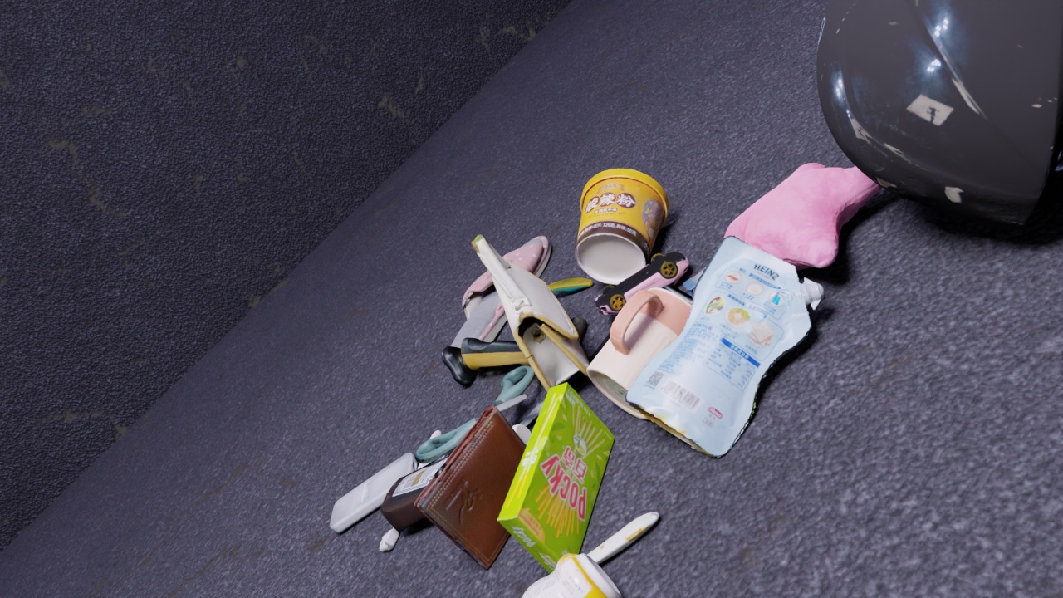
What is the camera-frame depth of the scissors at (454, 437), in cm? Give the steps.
Opposite edges: (418, 462), (531, 369)
Physical size parallel to the image plane ≈ 17.4 cm
Size in the image = sqrt((531 - 418)^2 + (462 - 369)^2) = 146 px
Focal length ≈ 760 px
Distance from the camera = focal length * physical size / size in the image = 760 * 17.4 / 146 = 90.6 cm
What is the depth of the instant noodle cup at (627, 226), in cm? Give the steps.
Opposite edges: (617, 168), (617, 284)
Physical size parallel to the image plane ≈ 15.3 cm
Size in the image = 284 - 168 = 116 px
Distance from the camera = focal length * physical size / size in the image = 760 * 15.3 / 116 = 100.2 cm
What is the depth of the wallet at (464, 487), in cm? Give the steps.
Opposite edges: (524, 442), (449, 538)
Physical size parallel to the image plane ≈ 11.9 cm
Size in the image = sqrt((524 - 449)^2 + (538 - 442)^2) = 122 px
Distance from the camera = focal length * physical size / size in the image = 760 * 11.9 / 122 = 74.1 cm
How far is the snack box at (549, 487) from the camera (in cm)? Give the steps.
Opposite edges: (588, 405), (532, 556)
Physical size parallel to the image plane ≈ 14.7 cm
Size in the image = sqrt((588 - 532)^2 + (556 - 405)^2) = 161 px
Distance from the camera = focal length * physical size / size in the image = 760 * 14.7 / 161 = 69.4 cm
